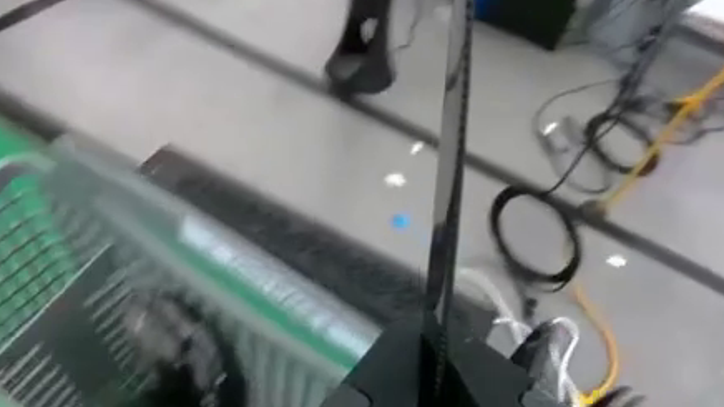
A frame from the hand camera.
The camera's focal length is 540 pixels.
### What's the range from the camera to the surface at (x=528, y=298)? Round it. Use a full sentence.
In this image, the depth of the surface at (x=528, y=298) is roughly 1.5 m.

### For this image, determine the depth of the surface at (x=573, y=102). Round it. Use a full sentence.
Looking through the camera, the surface at (x=573, y=102) is about 2.1 m away.

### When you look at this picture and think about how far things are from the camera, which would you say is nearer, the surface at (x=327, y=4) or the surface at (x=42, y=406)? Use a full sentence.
In the comparison between the surface at (x=327, y=4) and the surface at (x=42, y=406), the closer to the camera is the surface at (x=42, y=406).

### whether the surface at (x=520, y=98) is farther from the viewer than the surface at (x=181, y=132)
Yes

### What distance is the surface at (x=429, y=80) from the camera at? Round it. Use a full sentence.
The distance from the camera to the surface at (x=429, y=80) is 2.0 m.

